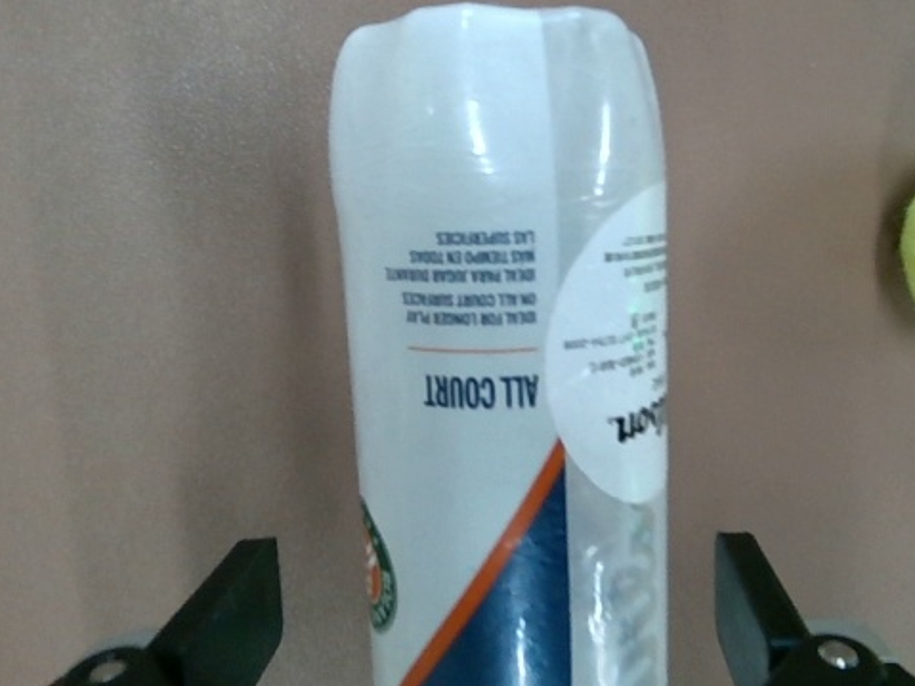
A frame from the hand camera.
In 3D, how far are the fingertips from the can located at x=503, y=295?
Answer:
approx. 2.4 inches
